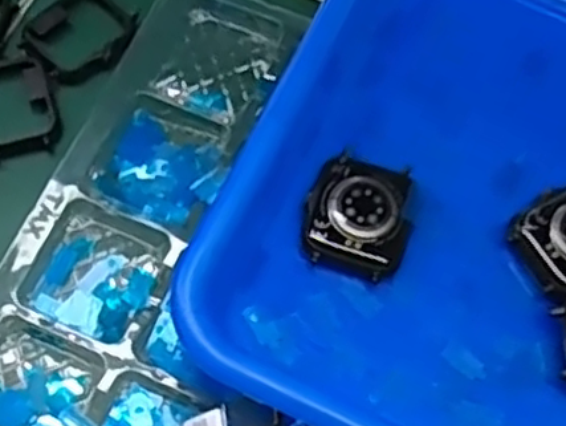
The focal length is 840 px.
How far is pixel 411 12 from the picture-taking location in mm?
360

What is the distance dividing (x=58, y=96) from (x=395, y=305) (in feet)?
0.543

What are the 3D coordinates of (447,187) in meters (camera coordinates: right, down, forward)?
(0.060, -0.008, 0.322)

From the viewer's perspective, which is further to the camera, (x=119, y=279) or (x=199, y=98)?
(x=199, y=98)

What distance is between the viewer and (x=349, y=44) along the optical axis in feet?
1.120

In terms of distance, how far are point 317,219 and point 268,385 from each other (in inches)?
2.47

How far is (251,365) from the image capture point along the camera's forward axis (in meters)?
0.268

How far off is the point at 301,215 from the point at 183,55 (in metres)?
0.104

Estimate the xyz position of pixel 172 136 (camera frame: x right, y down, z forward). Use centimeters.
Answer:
(-4.6, -3.1, 34.7)

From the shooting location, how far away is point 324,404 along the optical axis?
27.4 centimetres

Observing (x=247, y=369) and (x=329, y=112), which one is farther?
(x=329, y=112)

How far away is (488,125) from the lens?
0.338 meters

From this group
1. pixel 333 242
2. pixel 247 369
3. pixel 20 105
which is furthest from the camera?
pixel 20 105

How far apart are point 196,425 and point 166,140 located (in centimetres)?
12.6

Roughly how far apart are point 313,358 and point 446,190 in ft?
0.282

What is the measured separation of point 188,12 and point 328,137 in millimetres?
96

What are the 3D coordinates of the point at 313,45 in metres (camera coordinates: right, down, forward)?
(0.010, -0.059, 0.312)

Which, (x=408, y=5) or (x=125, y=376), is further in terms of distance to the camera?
(x=408, y=5)

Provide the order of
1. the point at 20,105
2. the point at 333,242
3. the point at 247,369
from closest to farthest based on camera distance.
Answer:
the point at 247,369
the point at 333,242
the point at 20,105

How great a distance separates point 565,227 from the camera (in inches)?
12.26

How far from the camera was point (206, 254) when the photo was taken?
27.0cm

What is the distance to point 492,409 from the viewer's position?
286mm

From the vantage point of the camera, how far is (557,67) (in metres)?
0.361
